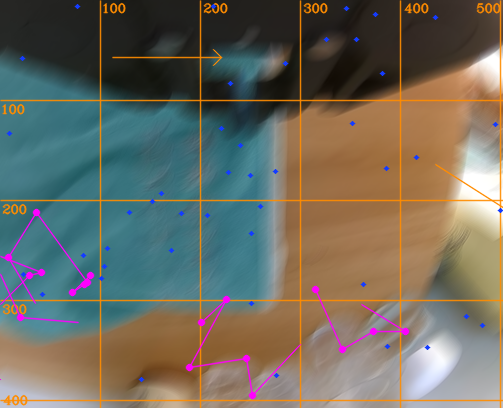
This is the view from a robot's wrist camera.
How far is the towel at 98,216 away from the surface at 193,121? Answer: They're about 9.1 cm apart.
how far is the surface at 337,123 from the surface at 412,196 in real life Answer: It comes to 10.6 cm.
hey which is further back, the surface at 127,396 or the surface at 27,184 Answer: It would be the surface at 127,396.
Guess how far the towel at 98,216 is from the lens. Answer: Maybe 16.4 cm.
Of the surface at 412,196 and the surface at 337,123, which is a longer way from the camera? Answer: The surface at 412,196.
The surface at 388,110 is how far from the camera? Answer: Close to 17.8 cm.
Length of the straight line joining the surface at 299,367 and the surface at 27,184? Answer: My estimate is 33.5 cm.
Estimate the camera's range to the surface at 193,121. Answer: Roughly 15.4 cm.
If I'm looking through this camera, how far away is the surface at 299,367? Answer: The camera is 28.3 cm from the surface at 299,367.
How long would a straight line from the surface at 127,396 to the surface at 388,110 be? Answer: roughly 42.6 cm
